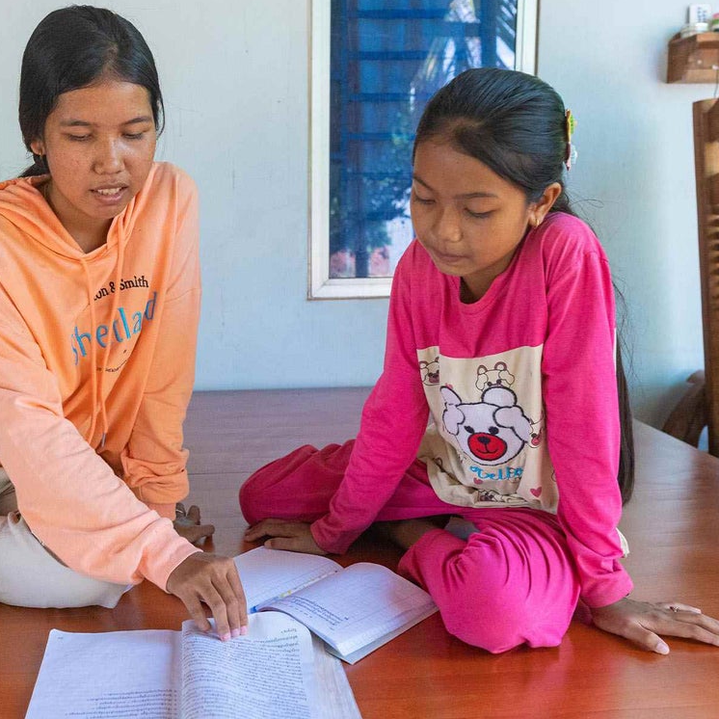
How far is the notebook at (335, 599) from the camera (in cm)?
131.2
